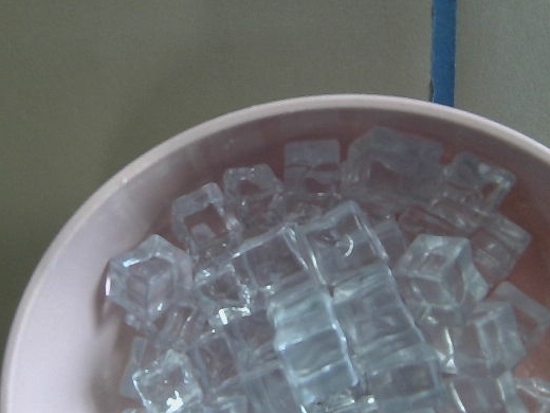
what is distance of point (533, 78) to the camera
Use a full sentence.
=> In camera coordinates, point (533, 78) has a depth of 21.8 centimetres.
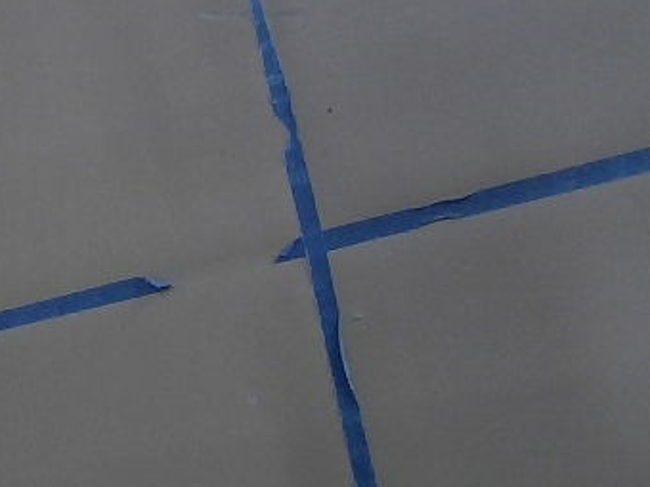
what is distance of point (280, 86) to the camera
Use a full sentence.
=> In camera coordinates, point (280, 86) has a depth of 41.1 centimetres.
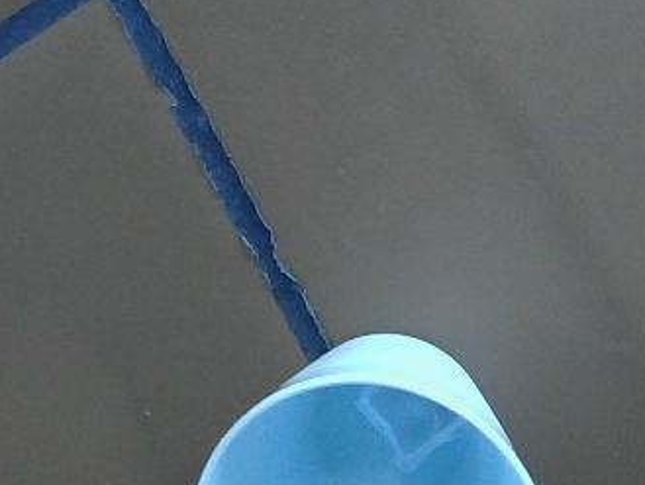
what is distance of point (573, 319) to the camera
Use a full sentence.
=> In camera coordinates, point (573, 319) has a depth of 26.7 centimetres.
